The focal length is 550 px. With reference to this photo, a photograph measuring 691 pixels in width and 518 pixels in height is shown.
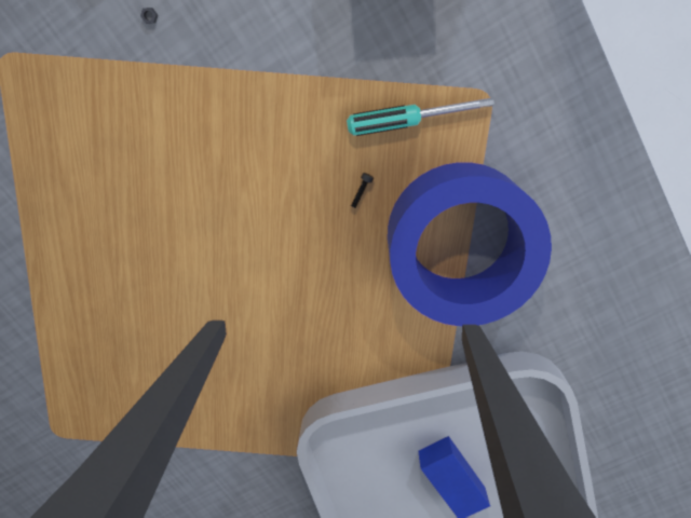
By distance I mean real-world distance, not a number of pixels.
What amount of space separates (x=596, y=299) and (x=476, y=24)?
23.5cm

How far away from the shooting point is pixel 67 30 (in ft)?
1.265

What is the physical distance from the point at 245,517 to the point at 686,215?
1.002 metres

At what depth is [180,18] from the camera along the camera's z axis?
0.381 m

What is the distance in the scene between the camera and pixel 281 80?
1.287ft

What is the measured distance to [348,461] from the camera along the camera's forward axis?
508 millimetres

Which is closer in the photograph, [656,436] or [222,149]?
[222,149]

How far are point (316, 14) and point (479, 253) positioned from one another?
0.214 meters

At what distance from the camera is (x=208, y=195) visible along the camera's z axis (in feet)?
1.392

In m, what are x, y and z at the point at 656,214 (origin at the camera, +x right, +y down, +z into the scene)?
(0.237, -0.034, 0.421)

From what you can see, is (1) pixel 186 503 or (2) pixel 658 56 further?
(2) pixel 658 56

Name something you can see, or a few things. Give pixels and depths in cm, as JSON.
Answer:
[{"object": "bolt", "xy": [362, 188], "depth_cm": 41.2}, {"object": "screwdriver", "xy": [404, 117], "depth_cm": 38.5}, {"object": "tray", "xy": [391, 439], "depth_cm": 49.8}, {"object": "block", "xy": [454, 478], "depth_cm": 48.1}, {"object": "nut", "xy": [153, 15], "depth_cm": 37.6}]

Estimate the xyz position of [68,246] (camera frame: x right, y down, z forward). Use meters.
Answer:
(-0.222, -0.010, 0.442)

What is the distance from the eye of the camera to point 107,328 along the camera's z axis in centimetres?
46.8

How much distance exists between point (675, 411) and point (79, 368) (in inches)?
20.61

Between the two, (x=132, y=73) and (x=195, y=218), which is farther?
(x=195, y=218)

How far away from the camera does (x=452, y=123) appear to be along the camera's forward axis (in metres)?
0.400

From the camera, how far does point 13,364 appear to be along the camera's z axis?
19.09 inches
